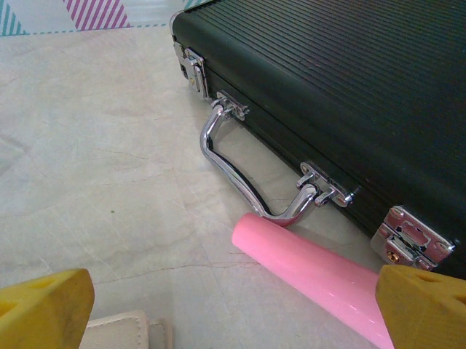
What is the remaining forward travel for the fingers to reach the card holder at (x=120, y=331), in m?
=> about 0.027 m
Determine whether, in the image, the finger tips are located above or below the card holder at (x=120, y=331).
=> above
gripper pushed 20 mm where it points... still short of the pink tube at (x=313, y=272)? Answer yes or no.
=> yes
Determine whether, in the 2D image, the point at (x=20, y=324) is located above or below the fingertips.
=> below
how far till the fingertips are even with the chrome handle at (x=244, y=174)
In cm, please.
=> about 11.6 cm
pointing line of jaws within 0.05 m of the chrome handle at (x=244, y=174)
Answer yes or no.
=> yes
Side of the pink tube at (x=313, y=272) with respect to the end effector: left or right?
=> right
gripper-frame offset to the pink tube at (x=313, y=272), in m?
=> 0.038 m right, 0.029 m down, 0.034 m forward
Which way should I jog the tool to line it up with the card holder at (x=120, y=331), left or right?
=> left
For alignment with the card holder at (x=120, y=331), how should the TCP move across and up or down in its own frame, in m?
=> 0.057 m left, 0.063 m down
